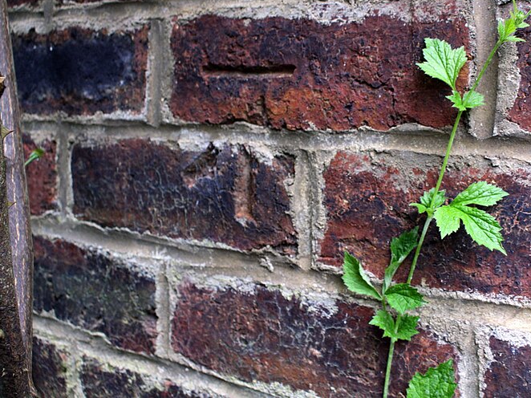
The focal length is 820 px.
<question>Find the distance between the weathered brick at (317,66) and the camera.
a: 90 centimetres
b: 159 centimetres
c: 51 centimetres
d: 280 centimetres</question>
<answer>c</answer>
<question>Distance of point (266,216) relative to the weathered brick at (317,66)?
a: 10 centimetres
b: 7 centimetres</question>
<answer>a</answer>
<question>distance camera the serrated leaf at (471,225)
a: 47 centimetres
b: 93 centimetres</question>
<answer>a</answer>
<question>how far is the serrated leaf at (471,225) from point (293,112) in real life
a: 19 centimetres
b: 14 centimetres</question>
<answer>b</answer>
<question>What distance is point (500,138) from the camera at?
a: 95 centimetres
b: 48 centimetres</question>
<answer>b</answer>
